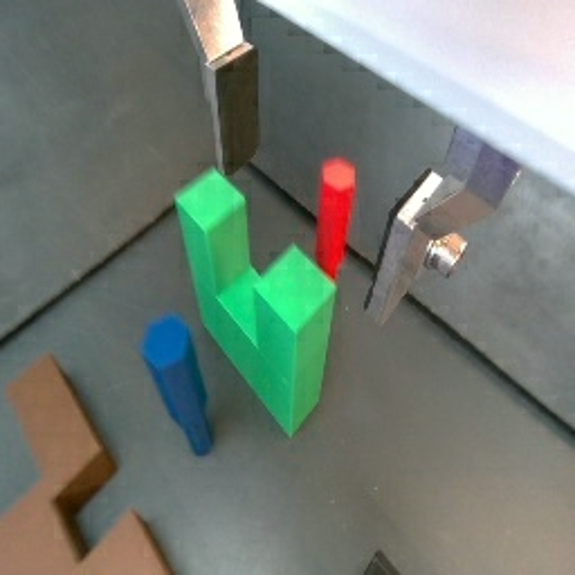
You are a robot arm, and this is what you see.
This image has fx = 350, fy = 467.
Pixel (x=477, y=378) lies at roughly 10.4 in from the camera.
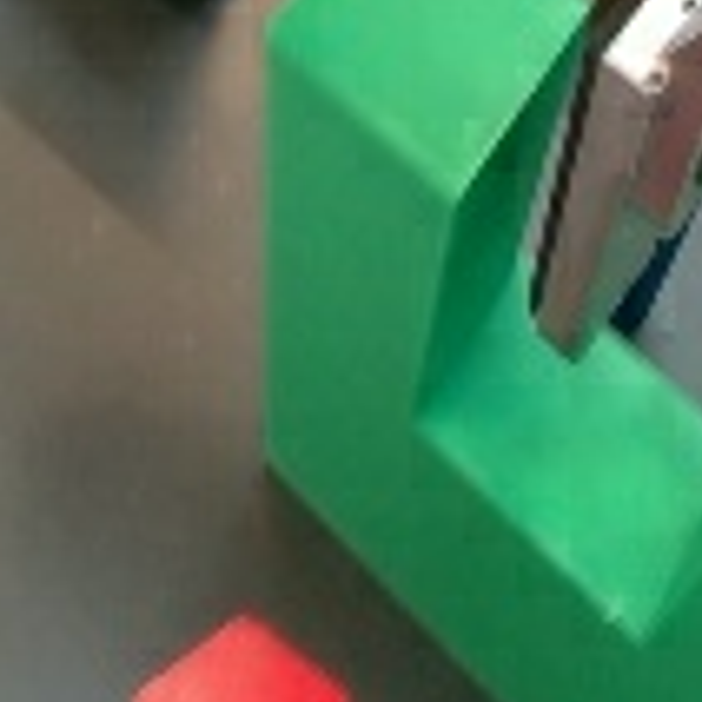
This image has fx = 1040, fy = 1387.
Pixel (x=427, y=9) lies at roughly 5.1 in from the camera.
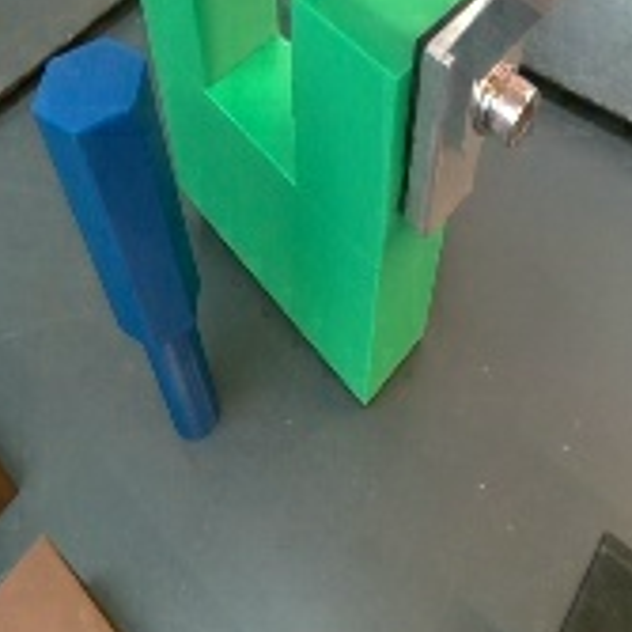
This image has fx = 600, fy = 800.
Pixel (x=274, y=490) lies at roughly 7.2 in from the camera.
